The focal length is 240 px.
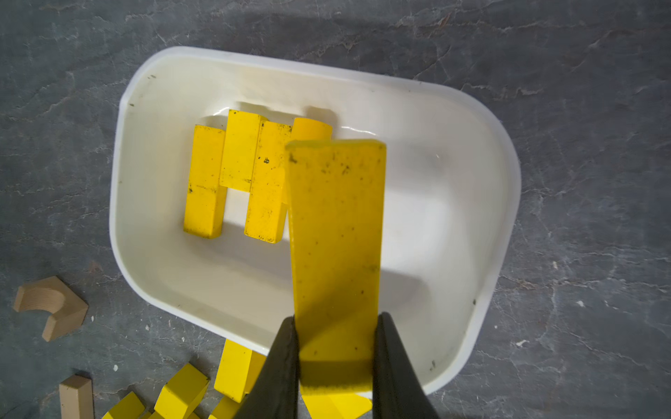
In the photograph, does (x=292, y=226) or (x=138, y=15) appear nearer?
(x=292, y=226)

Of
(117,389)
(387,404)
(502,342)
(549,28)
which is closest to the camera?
(387,404)

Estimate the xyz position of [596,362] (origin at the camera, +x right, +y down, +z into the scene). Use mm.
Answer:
(190, 106, 167)

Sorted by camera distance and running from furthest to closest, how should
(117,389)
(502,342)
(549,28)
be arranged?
(117,389)
(502,342)
(549,28)

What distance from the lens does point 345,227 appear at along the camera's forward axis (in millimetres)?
75

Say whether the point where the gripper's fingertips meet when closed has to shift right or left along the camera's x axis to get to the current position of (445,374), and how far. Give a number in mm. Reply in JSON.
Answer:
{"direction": "right", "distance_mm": 61}

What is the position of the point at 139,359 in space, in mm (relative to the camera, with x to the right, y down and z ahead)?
(-212, 163, 262)

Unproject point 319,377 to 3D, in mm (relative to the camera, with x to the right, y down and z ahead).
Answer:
(-4, 59, 86)

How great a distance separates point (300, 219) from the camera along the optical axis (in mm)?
74

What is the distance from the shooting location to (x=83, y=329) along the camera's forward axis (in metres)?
0.278

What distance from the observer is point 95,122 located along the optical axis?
250mm

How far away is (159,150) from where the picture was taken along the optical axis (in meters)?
0.191

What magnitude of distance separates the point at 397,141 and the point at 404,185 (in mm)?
31

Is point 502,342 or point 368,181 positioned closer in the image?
point 368,181

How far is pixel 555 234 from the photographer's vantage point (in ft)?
0.546

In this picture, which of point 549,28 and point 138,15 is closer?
point 549,28

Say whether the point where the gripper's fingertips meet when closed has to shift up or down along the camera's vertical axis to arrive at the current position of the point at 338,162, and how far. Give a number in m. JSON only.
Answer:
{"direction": "up", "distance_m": 0.062}

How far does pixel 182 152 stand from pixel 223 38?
10.2 centimetres

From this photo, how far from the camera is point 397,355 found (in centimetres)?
7.4

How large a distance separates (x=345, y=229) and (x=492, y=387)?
20.7 cm

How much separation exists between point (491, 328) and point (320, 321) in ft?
0.557

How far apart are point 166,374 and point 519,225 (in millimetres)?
363

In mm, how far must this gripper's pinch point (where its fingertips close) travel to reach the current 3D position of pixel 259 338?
82

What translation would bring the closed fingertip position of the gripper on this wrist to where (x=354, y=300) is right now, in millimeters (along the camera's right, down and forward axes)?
(8, -20, -15)

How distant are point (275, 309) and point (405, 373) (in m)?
0.134

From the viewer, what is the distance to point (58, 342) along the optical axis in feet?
0.948

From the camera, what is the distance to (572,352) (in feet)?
0.557
